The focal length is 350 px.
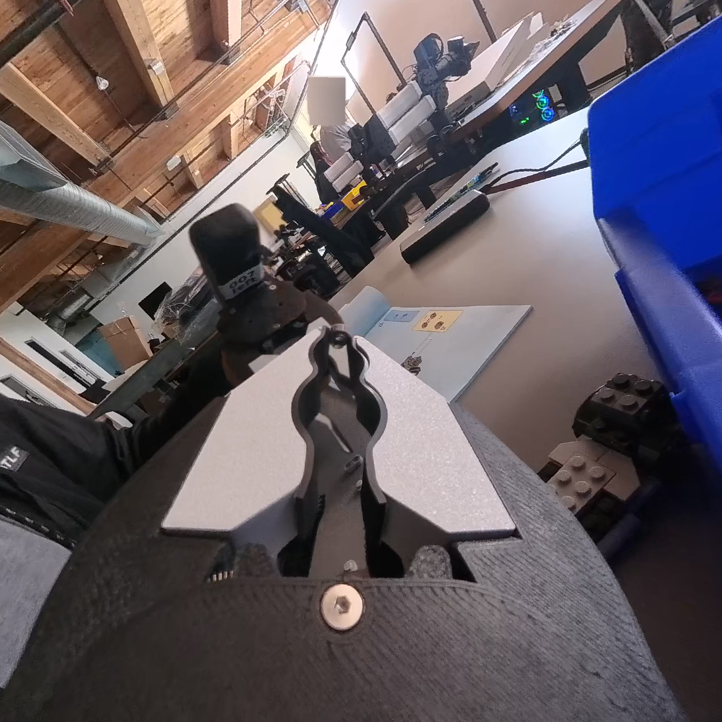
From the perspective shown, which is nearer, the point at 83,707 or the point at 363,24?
the point at 83,707

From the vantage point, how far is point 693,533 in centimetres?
12.1

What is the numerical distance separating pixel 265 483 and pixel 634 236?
0.193m

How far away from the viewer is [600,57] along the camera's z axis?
3.427m

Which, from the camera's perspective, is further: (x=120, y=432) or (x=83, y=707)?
(x=120, y=432)

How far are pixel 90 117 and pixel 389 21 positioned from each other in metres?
3.992

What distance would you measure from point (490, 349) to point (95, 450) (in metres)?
0.399

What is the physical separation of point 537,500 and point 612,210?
19.3 cm

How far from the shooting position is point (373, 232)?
3.452 metres

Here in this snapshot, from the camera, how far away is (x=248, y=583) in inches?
2.02

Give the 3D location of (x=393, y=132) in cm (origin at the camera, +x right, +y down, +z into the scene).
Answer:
(10.4, -75.0, 117.9)

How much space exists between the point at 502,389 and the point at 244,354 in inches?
7.42

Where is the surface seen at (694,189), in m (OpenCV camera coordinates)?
(0.163, -0.083, 0.182)

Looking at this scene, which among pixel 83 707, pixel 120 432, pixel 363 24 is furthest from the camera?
pixel 363 24

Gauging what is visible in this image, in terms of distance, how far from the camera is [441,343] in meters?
0.305

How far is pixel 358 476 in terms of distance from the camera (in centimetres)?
24.8

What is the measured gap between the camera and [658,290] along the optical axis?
0.137 m

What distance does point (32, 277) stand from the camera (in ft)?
15.253

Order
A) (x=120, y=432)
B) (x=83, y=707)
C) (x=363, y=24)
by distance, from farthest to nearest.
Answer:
(x=363, y=24), (x=120, y=432), (x=83, y=707)

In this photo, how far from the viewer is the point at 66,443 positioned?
1.093 ft

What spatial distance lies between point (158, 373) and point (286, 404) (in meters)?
2.016

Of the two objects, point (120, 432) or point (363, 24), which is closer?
point (120, 432)

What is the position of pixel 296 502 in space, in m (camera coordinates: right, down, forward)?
(-0.013, 0.029, 0.069)
